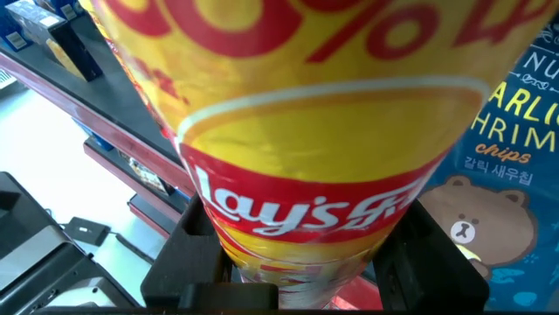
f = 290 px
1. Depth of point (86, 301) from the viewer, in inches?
15 in
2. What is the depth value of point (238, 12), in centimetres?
3 cm
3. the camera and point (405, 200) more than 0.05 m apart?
yes
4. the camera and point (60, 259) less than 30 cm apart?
no
